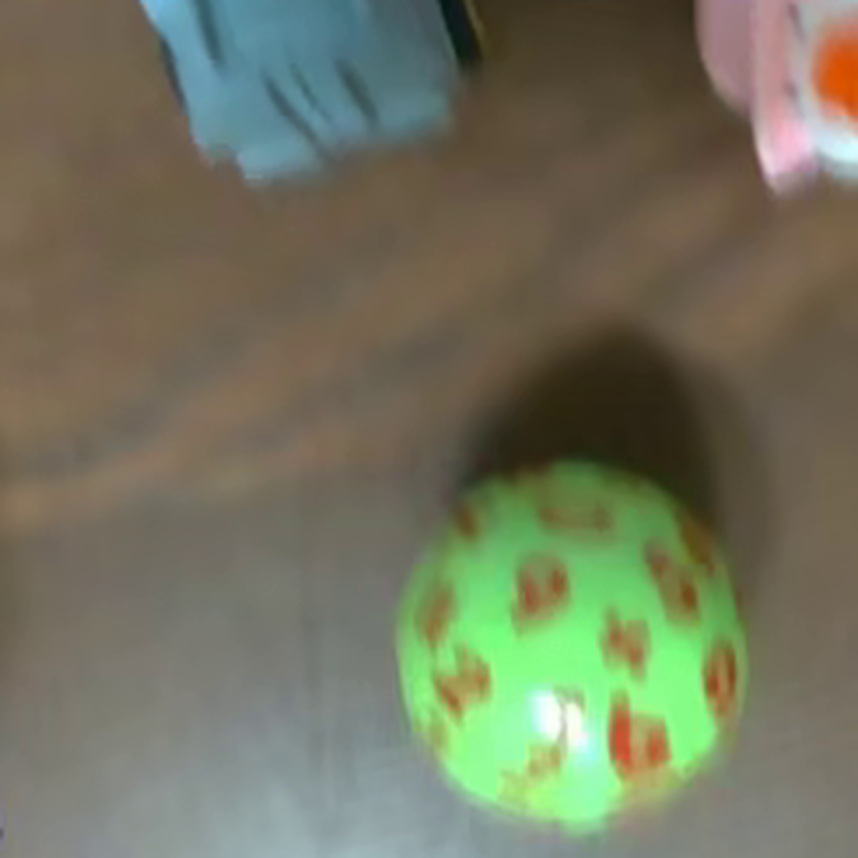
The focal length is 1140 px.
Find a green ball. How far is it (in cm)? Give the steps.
Location: (576, 667)
Endpoints: (474, 798), (672, 500)
Size in pixels = √((672 − 474)² + (798 − 500)²) = 358 px
True size ≈ 6.3 cm
Depth = focal length × true size ÷ size in pixels = 1140 × 6.3 ÷ 358 = 20.1 cm
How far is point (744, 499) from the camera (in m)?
0.249
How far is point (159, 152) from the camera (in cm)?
26.0
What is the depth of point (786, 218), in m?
0.250
